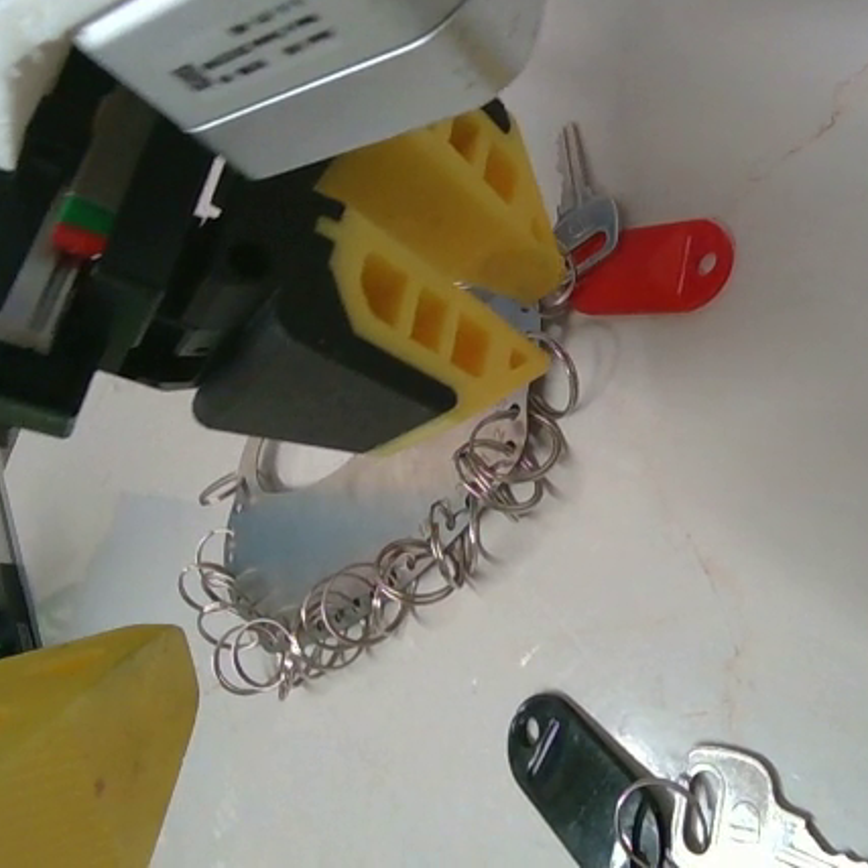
Along where the gripper points, the separation between its tips and the silver key near (761, 832) is twenty-two millimetres.
To grasp the silver key near (761, 832), the jaws have to slide right.
To center on the red tag near (665, 267), the arm must translate right.
The fingertips would draw level with the red tag near (665, 267) after a forward move of one hundred thirteen millimetres.
